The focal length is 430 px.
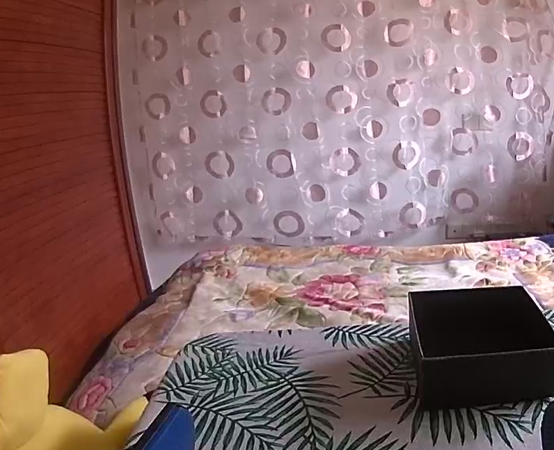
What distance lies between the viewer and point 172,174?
2.301 metres

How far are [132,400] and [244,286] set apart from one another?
0.641 m

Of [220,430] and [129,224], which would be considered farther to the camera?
[129,224]

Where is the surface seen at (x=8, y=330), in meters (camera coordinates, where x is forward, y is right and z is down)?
(0.755, -0.581, 0.191)

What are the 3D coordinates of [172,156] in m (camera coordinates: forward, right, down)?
(2.274, -0.578, -0.380)

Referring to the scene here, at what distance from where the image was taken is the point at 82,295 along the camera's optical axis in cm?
106.4

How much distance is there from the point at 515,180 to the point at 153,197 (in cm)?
197.5

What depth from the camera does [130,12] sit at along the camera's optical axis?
2.093 metres

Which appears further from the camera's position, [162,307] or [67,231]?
[162,307]

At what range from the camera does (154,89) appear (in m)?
2.192

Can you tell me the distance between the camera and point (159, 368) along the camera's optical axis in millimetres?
853

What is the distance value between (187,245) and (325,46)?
128.8 centimetres

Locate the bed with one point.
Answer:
[300, 409]

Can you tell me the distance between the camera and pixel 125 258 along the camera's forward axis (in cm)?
133.3

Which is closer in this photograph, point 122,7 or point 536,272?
point 536,272

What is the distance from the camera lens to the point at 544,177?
1989mm

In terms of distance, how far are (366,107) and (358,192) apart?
0.446m

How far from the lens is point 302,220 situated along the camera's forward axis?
2.275m
